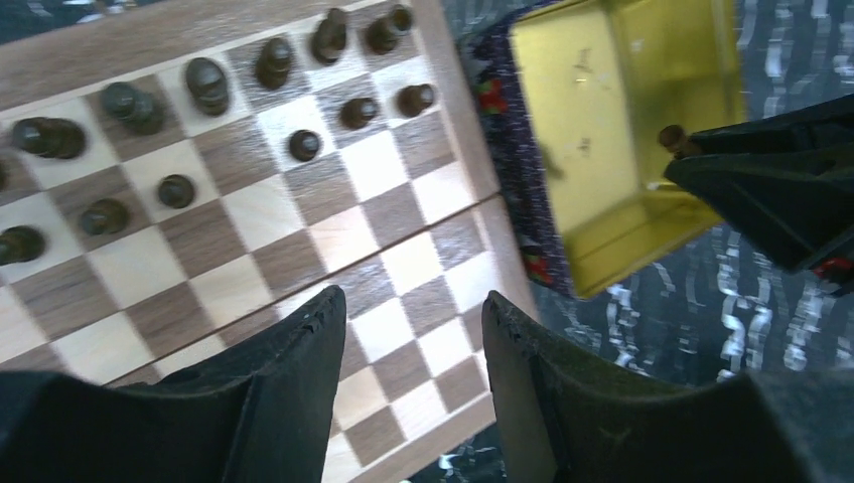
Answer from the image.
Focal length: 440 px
### In 3D, how far are the fingertips from the checkered wooden board at (134,301) (centimetres)? Tell me briefly.
About 13.9 centimetres.

### Looking at the image, how far left or right of the fingertips is the small dark pawn at (48,136) (centimetres)? Tell me briefly.
Looks like 12.8 centimetres to the left.

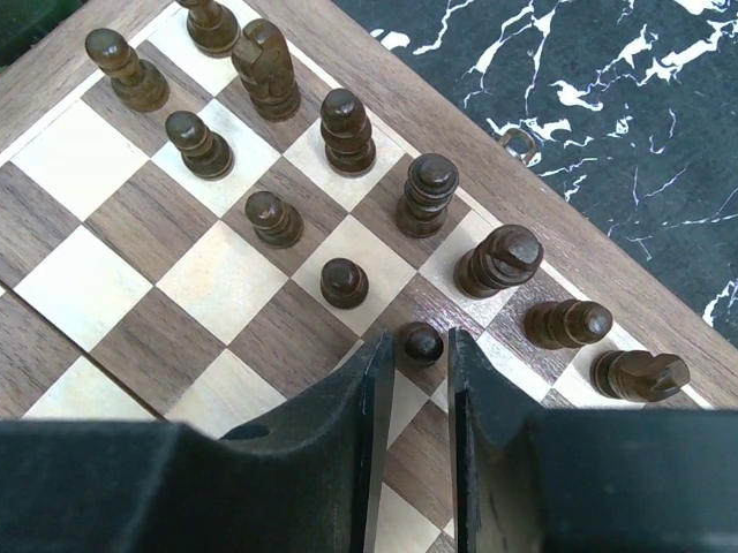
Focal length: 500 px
### In 3D, how far are the fingertips from the small dark pawn at (140,85) (centimetres)? Tell me briefly.
About 11.9 centimetres.

### Looking at the image, how far left or right of the fingertips is the checkered wooden board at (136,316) (centimetres)? Tell me briefly.
Looks like 9.0 centimetres to the left.

